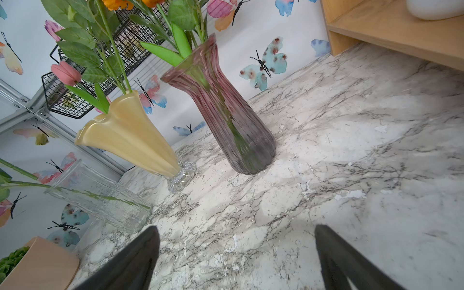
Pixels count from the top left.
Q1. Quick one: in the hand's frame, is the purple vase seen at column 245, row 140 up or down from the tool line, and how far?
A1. down 2.9 cm

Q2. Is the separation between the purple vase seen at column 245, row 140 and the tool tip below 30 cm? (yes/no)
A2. yes

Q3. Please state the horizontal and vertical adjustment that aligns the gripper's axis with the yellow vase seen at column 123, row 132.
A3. left 20.9 cm and down 2.9 cm

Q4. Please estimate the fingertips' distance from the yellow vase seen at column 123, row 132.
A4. 30.3 cm

